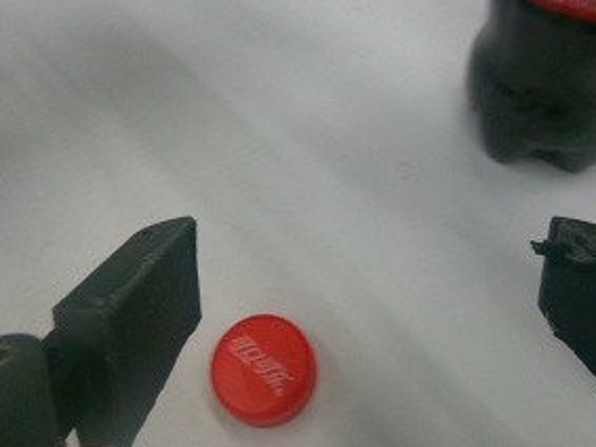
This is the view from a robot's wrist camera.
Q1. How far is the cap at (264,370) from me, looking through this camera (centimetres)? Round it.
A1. 13 centimetres.

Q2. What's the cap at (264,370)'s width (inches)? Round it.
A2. 1 inch.

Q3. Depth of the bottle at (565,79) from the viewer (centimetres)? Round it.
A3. 13 centimetres.

